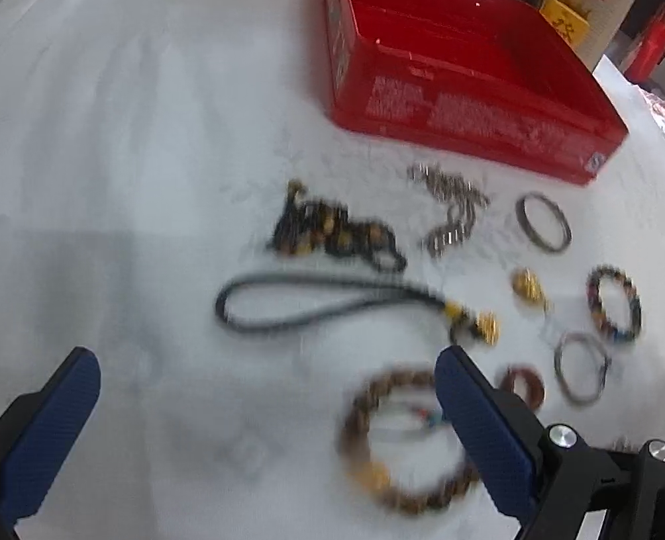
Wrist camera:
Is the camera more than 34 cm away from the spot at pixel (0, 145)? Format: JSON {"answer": false}
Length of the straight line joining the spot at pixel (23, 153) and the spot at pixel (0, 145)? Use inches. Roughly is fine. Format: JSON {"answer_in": 1}
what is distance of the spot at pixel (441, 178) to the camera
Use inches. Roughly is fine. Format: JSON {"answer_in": 10}
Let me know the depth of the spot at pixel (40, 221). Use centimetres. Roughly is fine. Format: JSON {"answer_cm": 18}
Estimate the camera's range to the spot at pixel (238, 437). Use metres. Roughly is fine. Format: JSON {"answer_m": 0.16}
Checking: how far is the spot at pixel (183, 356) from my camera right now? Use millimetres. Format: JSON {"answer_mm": 172}
